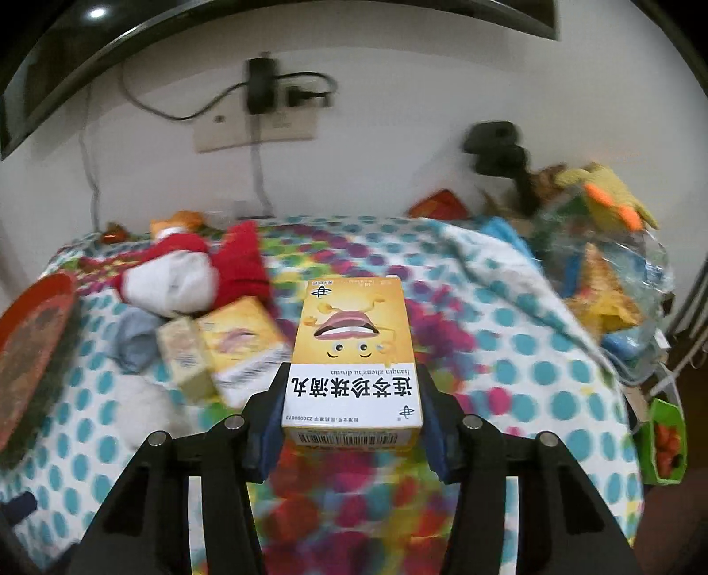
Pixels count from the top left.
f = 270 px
<question>Please estimate how far the yellow box located at [354, 354] lies from the spot at pixel [510, 401].</question>
<answer>about 13.6 cm</answer>
<question>distance from camera to the spot at pixel [570, 219]?</question>
<answer>about 27.2 cm</answer>
<question>Would you say the spot at pixel [159, 267] or the yellow box located at [354, 354] is farther from the camera?</question>
<answer>the spot at pixel [159, 267]</answer>
<question>how far the spot at pixel [303, 294] from the spot at pixel [570, 219]</question>
<answer>about 35.9 cm</answer>
<question>The spot at pixel [510, 401] is how far from the camera?</question>
<answer>about 16.3 cm</answer>
<question>Please give distance of the spot at pixel [159, 267] from the spot at pixel [337, 140].</question>
<answer>about 26.3 cm</answer>
<question>Estimate the true distance between the spot at pixel [182, 451] and the spot at pixel [127, 311].</question>
<answer>about 16.6 cm</answer>
